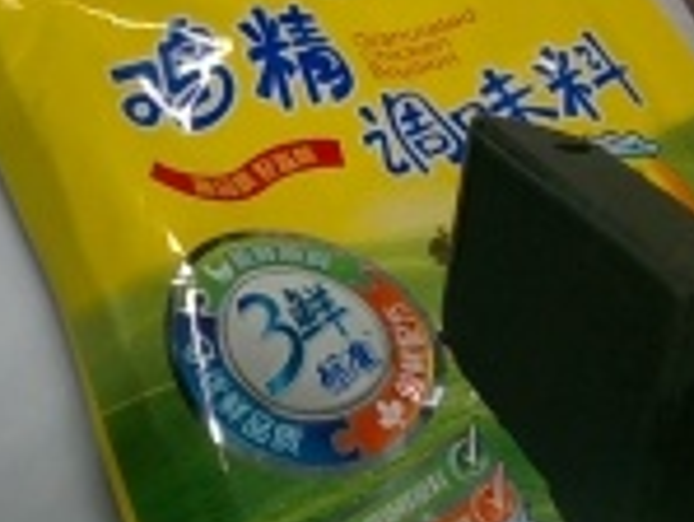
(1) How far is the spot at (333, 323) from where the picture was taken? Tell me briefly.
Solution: Around 6.3 in.
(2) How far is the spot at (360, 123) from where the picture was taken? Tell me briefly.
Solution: Around 7.4 in.
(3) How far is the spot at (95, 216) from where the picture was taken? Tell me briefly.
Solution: Around 6.3 in.
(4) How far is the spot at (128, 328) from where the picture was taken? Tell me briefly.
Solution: Around 6.0 in.
